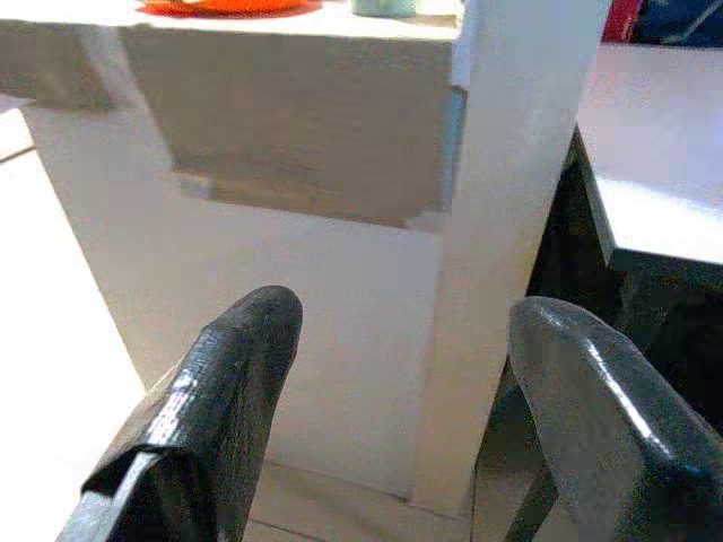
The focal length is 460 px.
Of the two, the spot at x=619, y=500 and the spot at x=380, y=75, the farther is the spot at x=380, y=75.
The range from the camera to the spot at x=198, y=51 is 41.2 cm.
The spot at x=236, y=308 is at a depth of 8.8 cm.
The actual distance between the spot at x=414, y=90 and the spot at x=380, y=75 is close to 3.1 cm.
